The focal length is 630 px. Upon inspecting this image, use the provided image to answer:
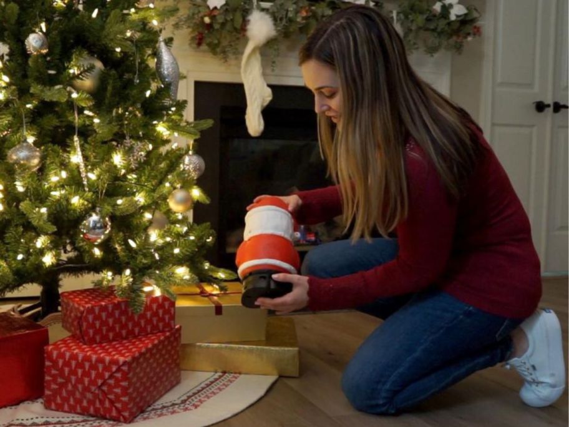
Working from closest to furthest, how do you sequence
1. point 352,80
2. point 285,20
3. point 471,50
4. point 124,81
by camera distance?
point 352,80, point 124,81, point 285,20, point 471,50

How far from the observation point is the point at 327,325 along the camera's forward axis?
2053 millimetres

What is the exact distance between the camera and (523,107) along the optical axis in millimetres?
3197

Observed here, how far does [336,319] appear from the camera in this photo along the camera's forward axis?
84.5 inches

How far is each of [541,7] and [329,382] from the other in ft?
8.27

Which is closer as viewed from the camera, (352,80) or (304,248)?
(352,80)

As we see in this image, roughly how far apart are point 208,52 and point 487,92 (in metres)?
1.41

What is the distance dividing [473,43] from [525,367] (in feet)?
6.90

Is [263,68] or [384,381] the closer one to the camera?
[384,381]

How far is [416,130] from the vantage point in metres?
1.18

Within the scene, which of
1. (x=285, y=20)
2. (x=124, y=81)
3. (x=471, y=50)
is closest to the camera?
(x=124, y=81)

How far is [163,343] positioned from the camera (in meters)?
1.36

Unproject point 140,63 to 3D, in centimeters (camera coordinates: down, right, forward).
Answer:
(-39, -37, 163)

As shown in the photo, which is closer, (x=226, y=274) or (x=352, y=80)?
(x=352, y=80)

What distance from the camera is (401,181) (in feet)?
3.77

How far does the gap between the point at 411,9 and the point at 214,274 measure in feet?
5.27

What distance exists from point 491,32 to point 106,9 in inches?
83.8

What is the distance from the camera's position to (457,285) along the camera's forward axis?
1.32 meters

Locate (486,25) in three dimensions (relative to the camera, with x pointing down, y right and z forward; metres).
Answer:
(-0.92, 0.99, 3.07)

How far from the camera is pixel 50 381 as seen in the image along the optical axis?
4.22 ft

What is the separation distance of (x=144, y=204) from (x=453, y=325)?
79cm

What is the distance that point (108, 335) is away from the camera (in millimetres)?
1332

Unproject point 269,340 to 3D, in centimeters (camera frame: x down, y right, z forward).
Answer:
(32, -4, 157)
